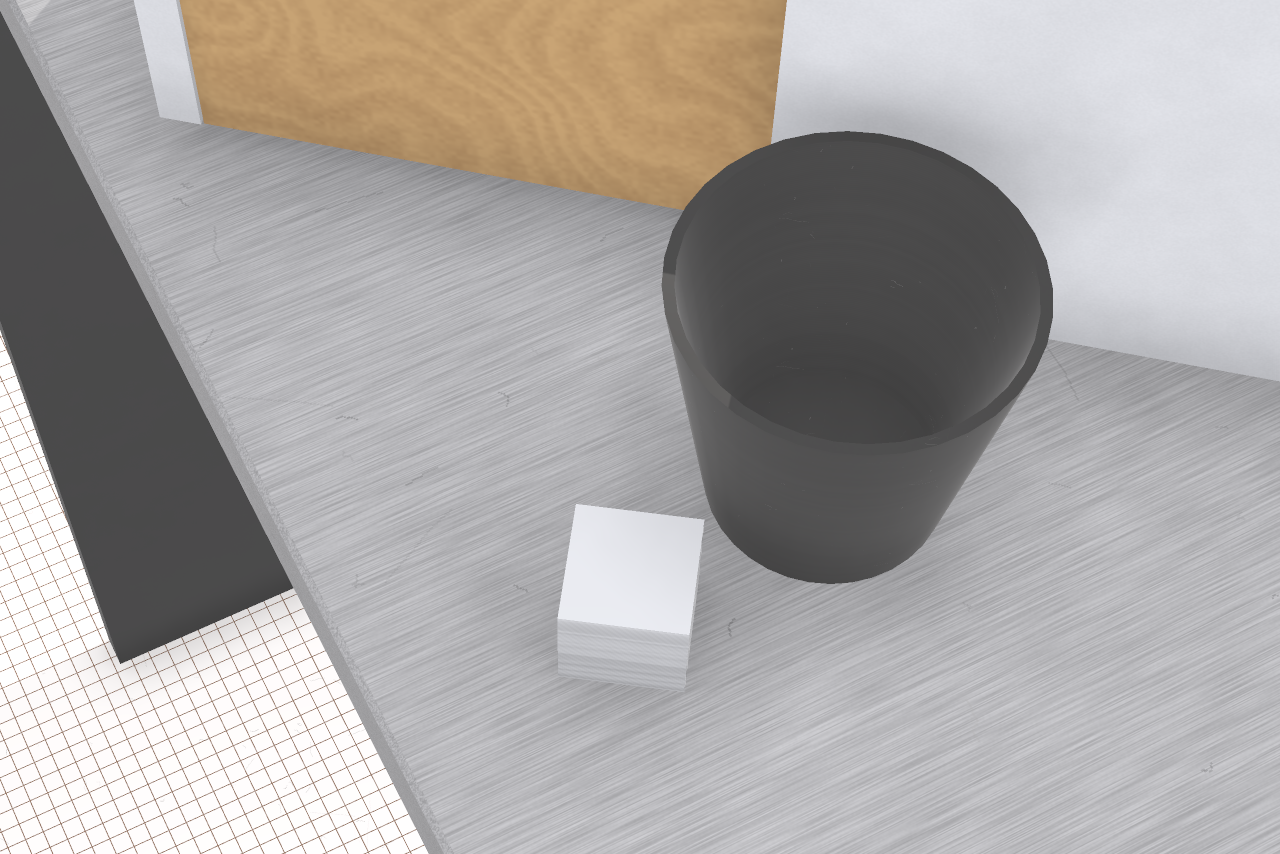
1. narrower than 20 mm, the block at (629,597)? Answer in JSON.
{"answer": false}
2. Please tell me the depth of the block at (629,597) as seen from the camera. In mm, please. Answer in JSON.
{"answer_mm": 604}
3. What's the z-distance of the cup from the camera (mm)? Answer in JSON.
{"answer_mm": 661}
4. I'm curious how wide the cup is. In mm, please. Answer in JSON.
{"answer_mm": 88}
